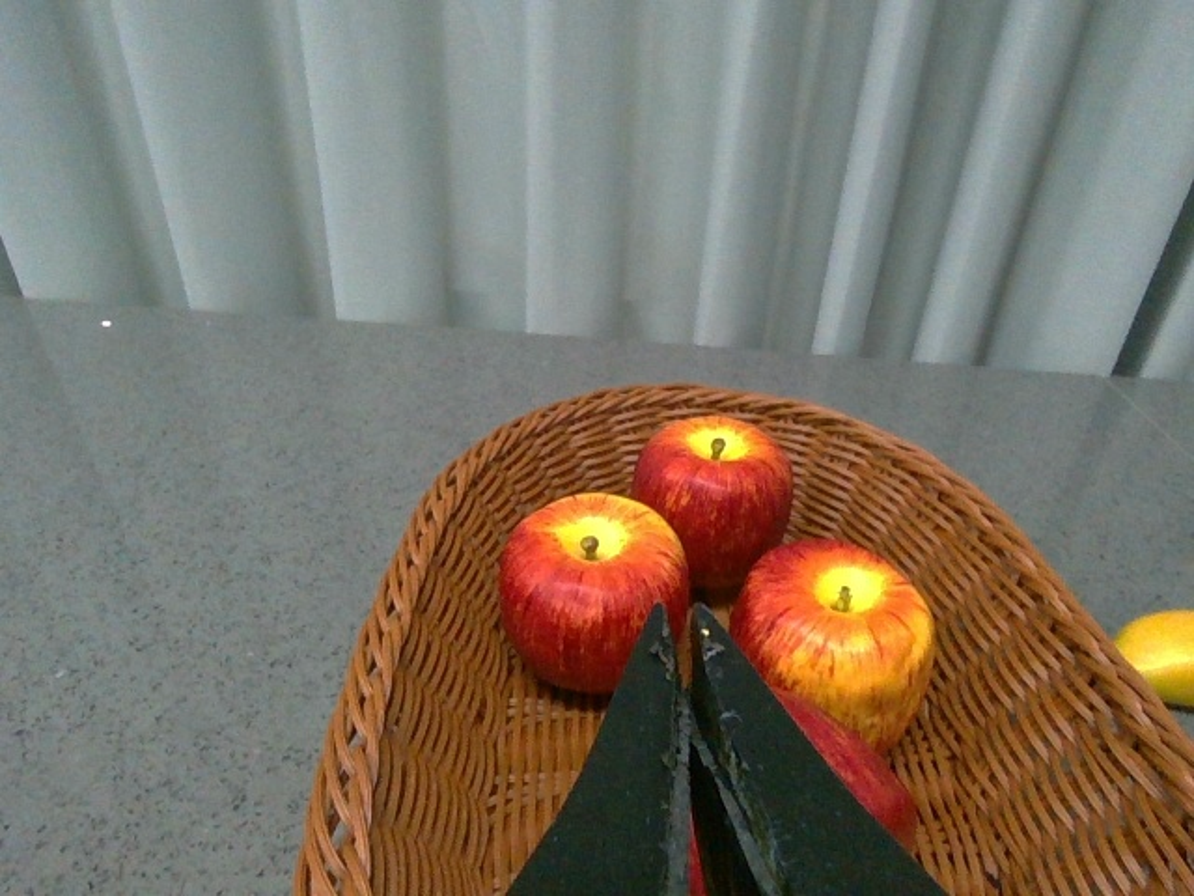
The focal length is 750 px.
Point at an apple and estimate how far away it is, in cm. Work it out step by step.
Location: (586, 564)
Edge pixels: (515, 649), (663, 521)
Span in pixels = sqrt((663 - 515)^2 + (649 - 521)^2) = 196 px
True span ≈ 7.0 cm
Depth = focal length * true span / span in pixels = 750 * 7.0 / 196 = 26.8 cm
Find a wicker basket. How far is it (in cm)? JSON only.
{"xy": [1047, 770], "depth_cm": 23.3}
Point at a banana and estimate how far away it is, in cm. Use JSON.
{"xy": [1153, 643], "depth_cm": 29.8}
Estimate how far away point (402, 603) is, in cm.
24.8
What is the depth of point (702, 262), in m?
0.60
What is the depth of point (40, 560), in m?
0.36
